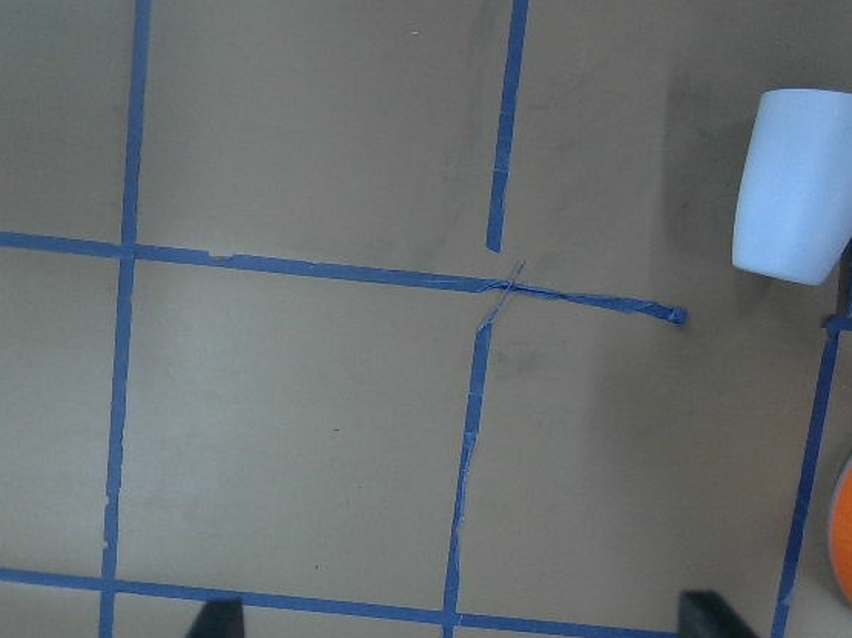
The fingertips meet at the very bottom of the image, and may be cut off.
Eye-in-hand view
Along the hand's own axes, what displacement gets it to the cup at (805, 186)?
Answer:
The gripper should go 8.6 in right, 5.1 in up and 10.6 in forward.
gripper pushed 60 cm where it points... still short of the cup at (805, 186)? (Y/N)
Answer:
N
